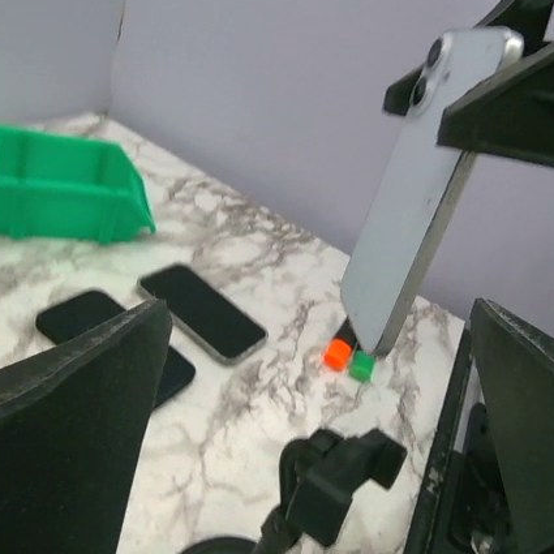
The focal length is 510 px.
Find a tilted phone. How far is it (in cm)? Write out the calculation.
Pixel: (424, 189)
Edge pixels: (356, 334), (485, 28)
Span in pixels = √((485 − 356)² + (334 − 28)²) = 332 px
True span ≈ 14.5 cm
Distance = focal length × true span / span in pixels = 510 × 14.5 / 332 = 22.3 cm
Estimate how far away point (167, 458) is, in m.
0.430
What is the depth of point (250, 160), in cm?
85.3
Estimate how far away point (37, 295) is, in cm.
51.4
